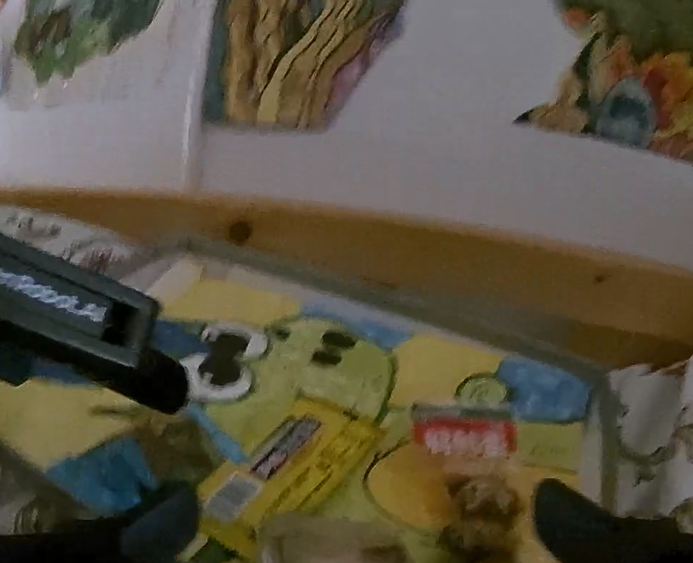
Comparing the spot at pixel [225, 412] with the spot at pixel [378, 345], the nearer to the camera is the spot at pixel [225, 412].
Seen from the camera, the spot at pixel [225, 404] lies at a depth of 0.31 meters.
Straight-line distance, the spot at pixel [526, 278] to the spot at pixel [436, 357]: 0.09 meters.
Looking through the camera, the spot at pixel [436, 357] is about 0.37 meters away.
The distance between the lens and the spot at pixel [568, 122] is 0.41 meters.
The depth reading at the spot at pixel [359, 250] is 0.41 meters.
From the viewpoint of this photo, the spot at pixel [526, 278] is 0.38 meters away.
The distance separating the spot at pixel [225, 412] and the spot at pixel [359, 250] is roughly 0.17 meters.
